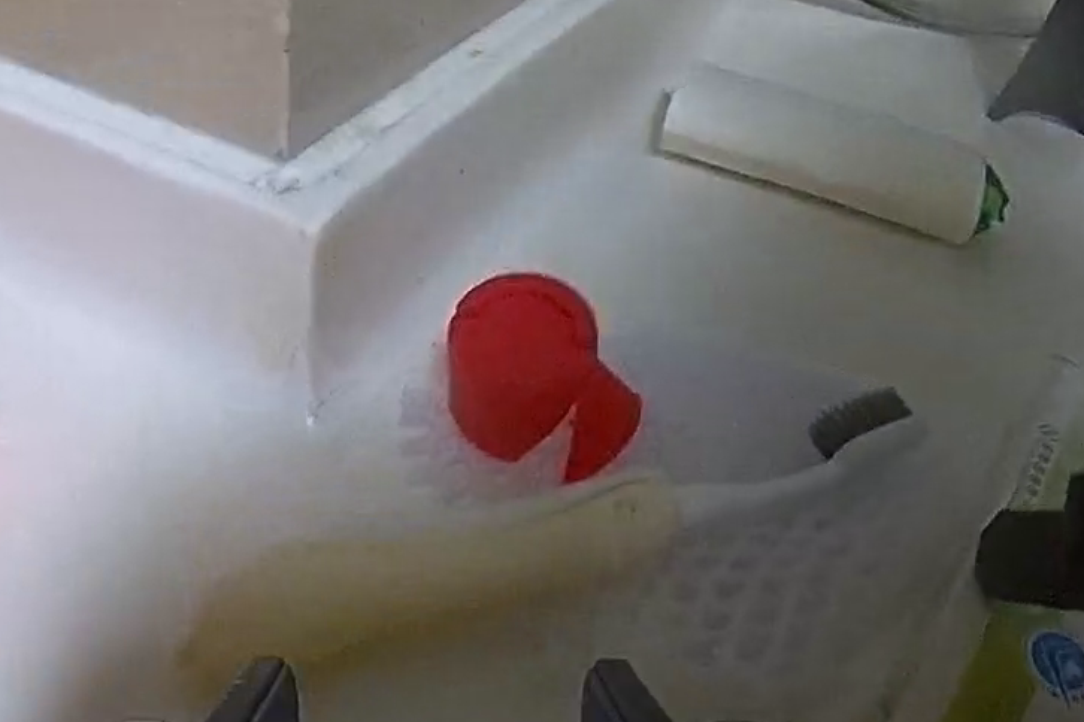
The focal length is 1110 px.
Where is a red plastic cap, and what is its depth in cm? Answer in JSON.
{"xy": [527, 366], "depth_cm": 23.0}
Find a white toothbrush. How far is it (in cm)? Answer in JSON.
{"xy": [311, 601], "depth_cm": 21.5}
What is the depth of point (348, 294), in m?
0.255
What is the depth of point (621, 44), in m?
0.363
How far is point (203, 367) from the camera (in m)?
0.267
